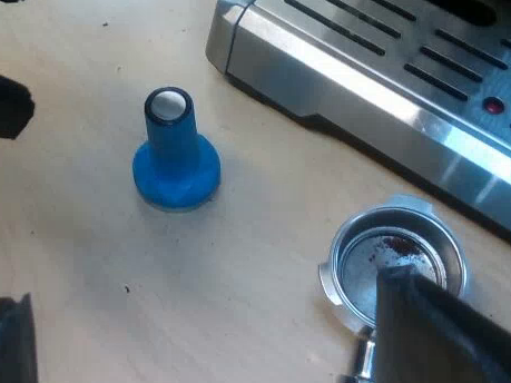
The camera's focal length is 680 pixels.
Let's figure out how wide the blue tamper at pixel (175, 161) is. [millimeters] approximately 44mm
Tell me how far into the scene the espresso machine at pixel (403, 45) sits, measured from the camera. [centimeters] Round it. approximately 37cm
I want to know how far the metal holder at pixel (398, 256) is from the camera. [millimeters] approximately 319mm
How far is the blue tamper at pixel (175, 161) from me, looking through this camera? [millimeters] approximately 362mm
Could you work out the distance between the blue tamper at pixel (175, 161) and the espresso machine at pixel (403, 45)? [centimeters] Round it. approximately 14cm
